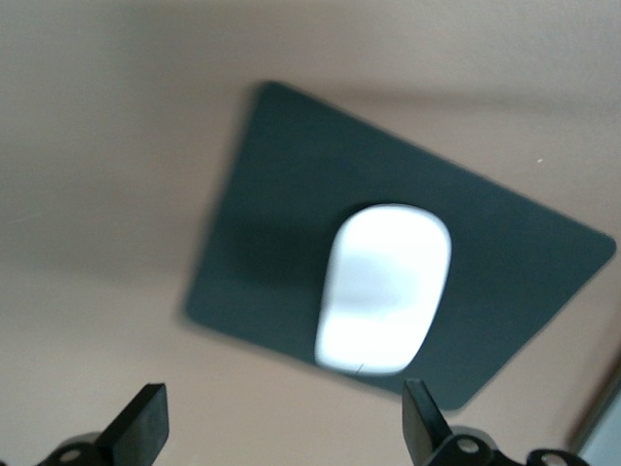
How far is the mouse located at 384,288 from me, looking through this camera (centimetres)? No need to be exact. 22 cm.
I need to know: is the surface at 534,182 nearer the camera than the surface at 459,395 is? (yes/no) Yes.
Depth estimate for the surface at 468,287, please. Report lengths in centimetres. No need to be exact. 23 cm.
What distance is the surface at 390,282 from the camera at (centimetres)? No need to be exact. 22 cm.
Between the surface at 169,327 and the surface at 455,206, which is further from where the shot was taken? The surface at 169,327.
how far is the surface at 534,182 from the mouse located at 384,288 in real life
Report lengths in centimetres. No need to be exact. 9 cm.
